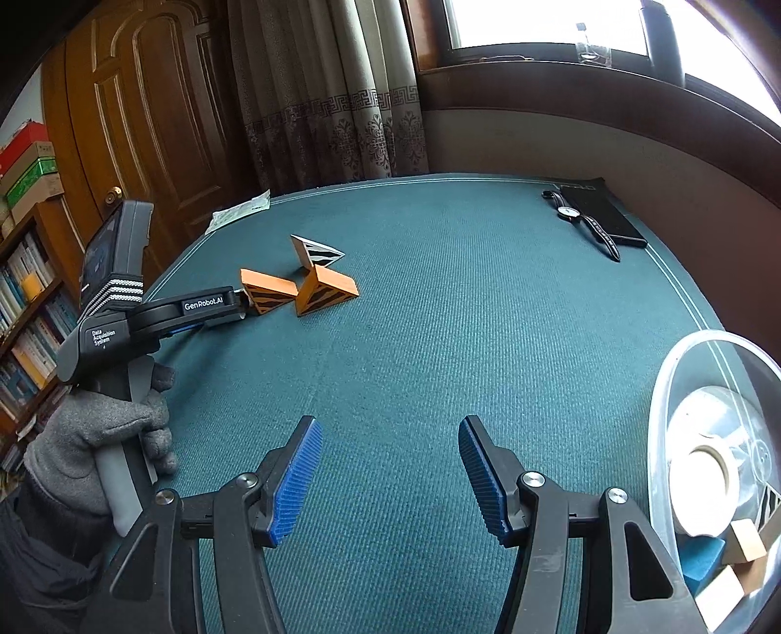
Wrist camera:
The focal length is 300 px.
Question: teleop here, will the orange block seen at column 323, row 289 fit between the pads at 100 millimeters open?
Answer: yes

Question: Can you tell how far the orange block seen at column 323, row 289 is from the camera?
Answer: 246 millimeters

